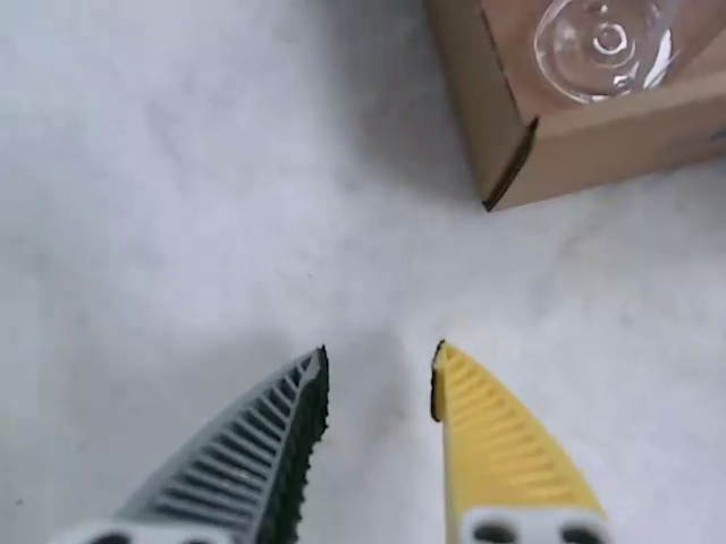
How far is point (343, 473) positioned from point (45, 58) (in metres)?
0.19

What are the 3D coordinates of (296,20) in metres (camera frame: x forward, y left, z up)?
(0.188, 0.025, 0.093)

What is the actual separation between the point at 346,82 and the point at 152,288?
0.10 m

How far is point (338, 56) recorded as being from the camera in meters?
0.18

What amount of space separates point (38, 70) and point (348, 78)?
0.12 m

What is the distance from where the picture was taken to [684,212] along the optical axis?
0.17 m

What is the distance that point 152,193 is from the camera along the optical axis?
7.18 inches

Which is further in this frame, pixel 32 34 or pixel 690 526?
pixel 32 34

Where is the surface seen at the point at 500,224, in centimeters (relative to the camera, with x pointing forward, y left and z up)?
(17.2, -4.5, 1.6)

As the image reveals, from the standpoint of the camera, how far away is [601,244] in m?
0.17

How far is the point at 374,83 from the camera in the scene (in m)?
0.18

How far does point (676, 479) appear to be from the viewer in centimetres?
15.6

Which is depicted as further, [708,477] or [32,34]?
[32,34]

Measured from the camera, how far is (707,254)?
0.542 ft

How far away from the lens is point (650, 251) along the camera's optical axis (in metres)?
0.17

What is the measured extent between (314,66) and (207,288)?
88 mm
